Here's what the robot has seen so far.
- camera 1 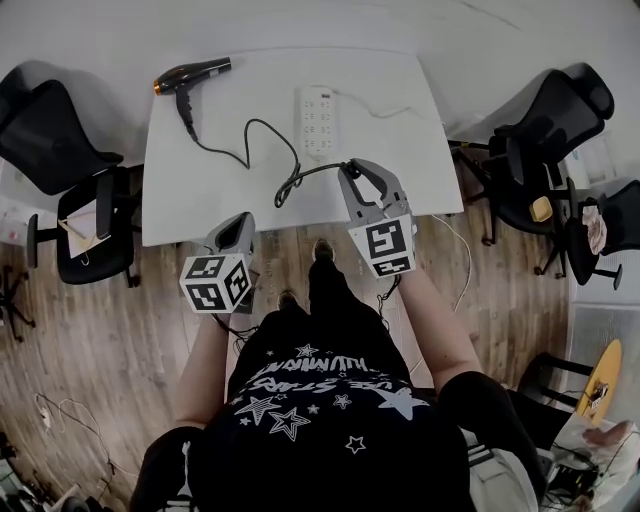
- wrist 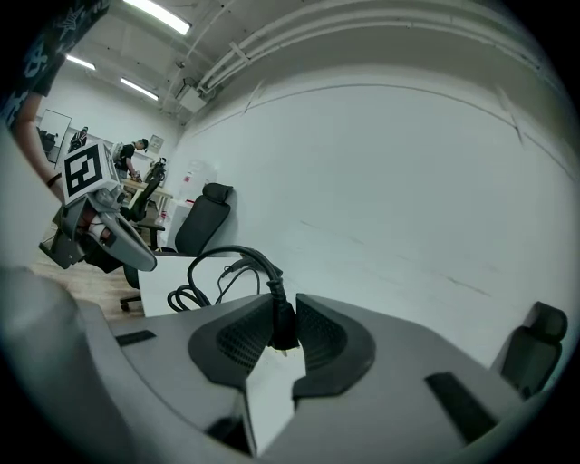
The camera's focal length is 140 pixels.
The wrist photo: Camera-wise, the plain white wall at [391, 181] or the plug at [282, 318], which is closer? the plug
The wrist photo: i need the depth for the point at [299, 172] 78 centimetres
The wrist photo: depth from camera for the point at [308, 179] 74 centimetres
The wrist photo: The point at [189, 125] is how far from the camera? 311 centimetres
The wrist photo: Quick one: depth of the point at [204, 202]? 107 centimetres
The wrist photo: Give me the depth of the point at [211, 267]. 50 centimetres
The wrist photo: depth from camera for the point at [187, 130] 312 centimetres
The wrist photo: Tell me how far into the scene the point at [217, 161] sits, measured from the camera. 137 centimetres
